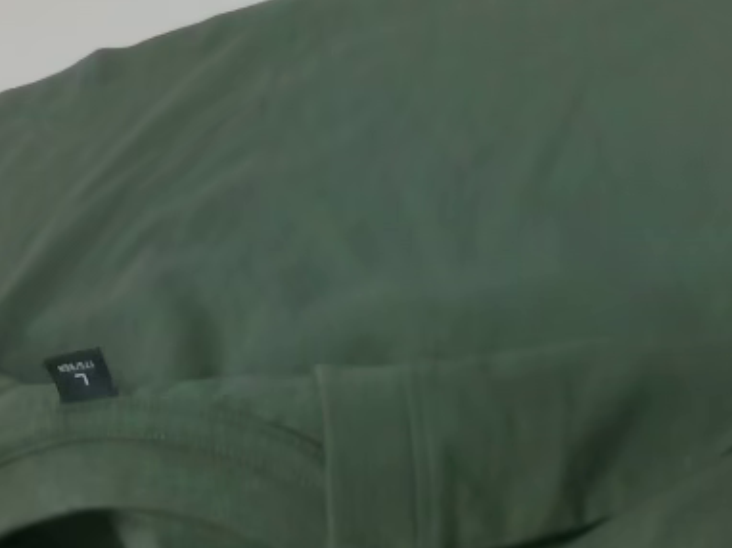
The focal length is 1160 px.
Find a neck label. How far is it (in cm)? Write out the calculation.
Position in the image: (79, 372)
Endpoints: (56, 386), (108, 368)
Apparent span = √((108 - 56)² + (386 - 368)²) = 55 px
Actual span ≈ 1.9 cm
Distance from the camera = focal length · actual span / apparent span = 1160 · 1.9 / 55 = 40.1 cm
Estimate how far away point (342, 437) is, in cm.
33.2
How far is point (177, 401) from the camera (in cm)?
37.5
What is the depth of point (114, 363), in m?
0.415
